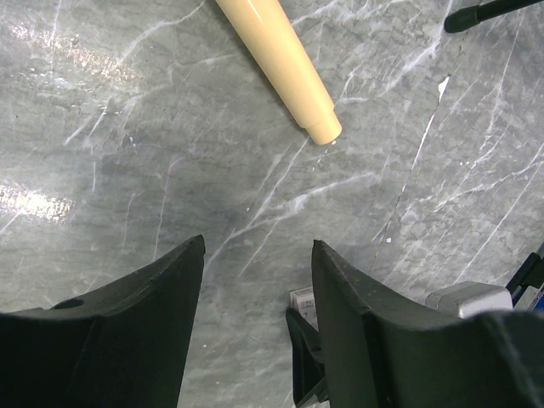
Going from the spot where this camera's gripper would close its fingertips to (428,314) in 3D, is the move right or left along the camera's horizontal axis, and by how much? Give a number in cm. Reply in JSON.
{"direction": "right", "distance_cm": 4.0}

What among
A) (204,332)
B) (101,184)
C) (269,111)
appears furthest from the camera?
(204,332)

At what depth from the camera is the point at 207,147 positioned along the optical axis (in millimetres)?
246

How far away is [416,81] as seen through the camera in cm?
31.1

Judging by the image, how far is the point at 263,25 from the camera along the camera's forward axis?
20.8cm

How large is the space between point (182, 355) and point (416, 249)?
0.319 meters

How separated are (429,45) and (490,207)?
0.728 feet

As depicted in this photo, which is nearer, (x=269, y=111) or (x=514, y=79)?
(x=269, y=111)

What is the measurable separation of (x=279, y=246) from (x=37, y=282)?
0.591 feet

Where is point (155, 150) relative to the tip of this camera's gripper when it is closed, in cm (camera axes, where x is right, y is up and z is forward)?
(-7.5, 5.7, 8.2)

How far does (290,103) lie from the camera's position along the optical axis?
24.3cm

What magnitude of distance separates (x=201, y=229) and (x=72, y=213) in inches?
3.50

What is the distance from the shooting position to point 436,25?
305mm

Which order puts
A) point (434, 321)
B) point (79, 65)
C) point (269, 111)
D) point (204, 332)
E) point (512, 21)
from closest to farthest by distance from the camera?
1. point (434, 321)
2. point (79, 65)
3. point (269, 111)
4. point (204, 332)
5. point (512, 21)

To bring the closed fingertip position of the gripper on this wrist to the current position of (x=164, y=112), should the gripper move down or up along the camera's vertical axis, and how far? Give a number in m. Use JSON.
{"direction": "up", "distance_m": 0.082}

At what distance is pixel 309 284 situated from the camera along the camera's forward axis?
0.319 m

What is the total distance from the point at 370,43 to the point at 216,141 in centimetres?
15.8

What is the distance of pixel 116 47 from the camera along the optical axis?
20.6cm

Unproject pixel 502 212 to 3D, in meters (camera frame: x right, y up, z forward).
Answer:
(0.297, -0.009, 0.422)

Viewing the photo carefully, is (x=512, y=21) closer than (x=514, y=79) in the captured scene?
Yes

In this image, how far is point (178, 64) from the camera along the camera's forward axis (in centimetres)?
22.3

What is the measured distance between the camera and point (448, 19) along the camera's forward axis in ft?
0.997

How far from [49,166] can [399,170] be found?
29.5cm

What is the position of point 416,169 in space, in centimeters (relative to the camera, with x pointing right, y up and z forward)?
(14.9, 3.7, 33.9)

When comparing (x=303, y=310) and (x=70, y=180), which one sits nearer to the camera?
(x=70, y=180)

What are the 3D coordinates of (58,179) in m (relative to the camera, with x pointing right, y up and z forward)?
(-0.136, 0.017, 0.211)

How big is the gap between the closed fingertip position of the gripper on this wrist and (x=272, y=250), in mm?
144
